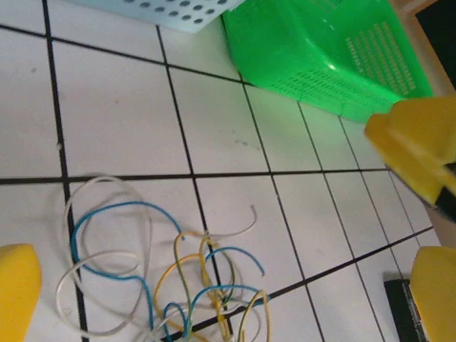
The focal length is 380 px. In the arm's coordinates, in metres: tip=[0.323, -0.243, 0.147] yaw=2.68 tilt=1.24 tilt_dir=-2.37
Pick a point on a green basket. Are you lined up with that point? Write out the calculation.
Green basket: at (315, 53)
Going straight down, the gripper lands at: (20, 328)
Offset right in the picture ≈ 0.137 m
Offset up in the picture ≈ 0.208 m
Picture right, in the arm's axes = (cos(yaw), sin(yaw)) = (cos(2.68), sin(2.68)) = (-0.895, 0.445)
Picture up, in the arm's axes = (-sin(yaw), cos(yaw)) = (-0.445, -0.895)
Move = offset right × picture right + offset up × picture up = 0.137 × (-0.895, 0.445) + 0.208 × (-0.445, -0.895) = (-0.215, -0.125) m
New position = tip + move = (0.323, -0.243) + (-0.215, -0.125) = (0.108, -0.368) m
Distance to move = √((-0.215)² + (-0.125)²) = 0.249 m
Lined up (within 0.02 m)? 0.249 ≥ 0.02, so no
